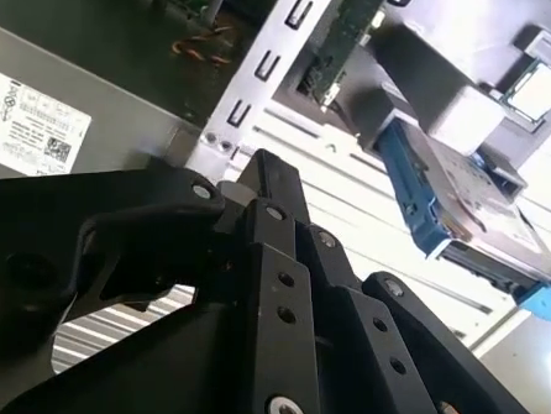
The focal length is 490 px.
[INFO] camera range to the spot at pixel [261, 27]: 175 millimeters
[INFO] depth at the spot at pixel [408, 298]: 114 millimeters
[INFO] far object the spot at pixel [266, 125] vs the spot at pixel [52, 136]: the spot at pixel [266, 125]
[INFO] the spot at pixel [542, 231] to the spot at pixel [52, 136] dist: 418 millimeters
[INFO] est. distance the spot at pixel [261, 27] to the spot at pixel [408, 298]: 112 millimeters
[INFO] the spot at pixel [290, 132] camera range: 383 millimeters
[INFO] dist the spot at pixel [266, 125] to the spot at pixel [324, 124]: 45 millimeters
